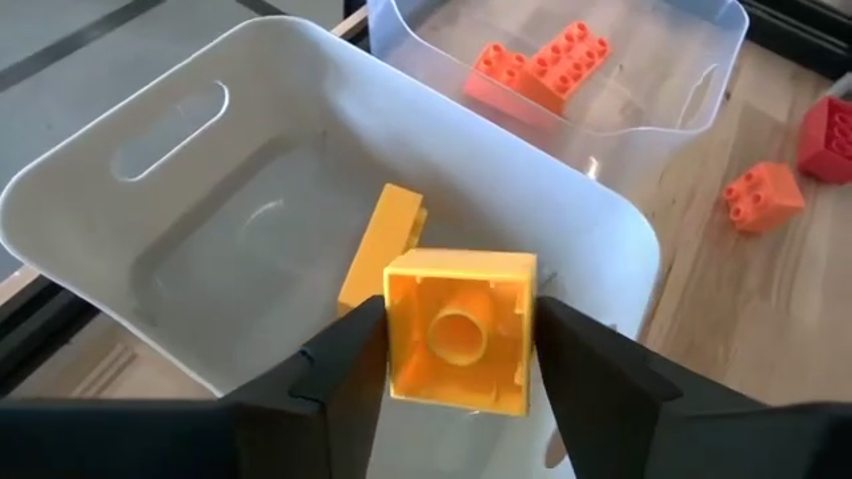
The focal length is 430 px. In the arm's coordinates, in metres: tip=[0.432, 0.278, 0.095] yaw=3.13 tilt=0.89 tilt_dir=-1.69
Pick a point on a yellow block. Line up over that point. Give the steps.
Yellow block: at (459, 293)
Spot straight below the gripper: (469, 318)
Gap right in the image: about -0.005 m
Gap up in the image: about 0.000 m
Image right, in the arm's axes = (cos(yaw), sin(yaw)) = (cos(3.13), sin(3.13)) = (-1.000, 0.012)
Image up, in the arm's axes = (-sin(yaw), cos(yaw)) = (-0.012, -1.000)
Move = gap right * image right + gap up * image up = -0.005 * (-1.000, 0.012) + 0.000 * (-0.012, -1.000) = (0.005, 0.000) m
New position = tip + move = (0.432, 0.278) + (0.005, 0.000) = (0.437, 0.278) m
Length of the move = sqrt(0.005^2 + 0.000^2) = 0.005 m
Lined up to begin with (within 0.02 m)? 0.005 < 0.02, so yes
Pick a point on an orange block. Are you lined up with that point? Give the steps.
Orange block: at (764, 198)
Spot straight below the gripper: (469, 318)
Gap right in the image: about 0.199 m
Gap up in the image: about 0.111 m
Image right, in the arm's axes = (cos(yaw), sin(yaw)) = (cos(3.13), sin(3.13)) = (-1.000, 0.012)
Image up, in the arm's axes = (-sin(yaw), cos(yaw)) = (-0.012, -1.000)
Move = gap right * image right + gap up * image up = 0.199 * (-1.000, 0.012) + 0.111 * (-0.012, -1.000) = (-0.200, -0.109) m
New position = tip + move = (0.432, 0.278) + (-0.200, -0.109) = (0.232, 0.169) m
Length of the move = sqrt((-0.200)^2 + (-0.109)^2) = 0.228 m
Lined up (within 0.02 m)? 0.228 >= 0.02, so no
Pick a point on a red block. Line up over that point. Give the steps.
Red block: at (827, 124)
Spot straight below the gripper: (469, 318)
Gap right in the image: about 0.290 m
Gap up in the image: about 0.191 m
Image right, in the arm's axes = (cos(yaw), sin(yaw)) = (cos(3.13), sin(3.13)) = (-1.000, 0.012)
Image up, in the arm's axes = (-sin(yaw), cos(yaw)) = (-0.012, -1.000)
Move = gap right * image right + gap up * image up = 0.290 * (-1.000, 0.012) + 0.191 * (-0.012, -1.000) = (-0.292, -0.188) m
New position = tip + move = (0.432, 0.278) + (-0.292, -0.188) = (0.140, 0.090) m
Length of the move = sqrt((-0.292)^2 + (-0.188)^2) = 0.347 m
Lined up to begin with (within 0.02 m)? 0.347 >= 0.02, so no
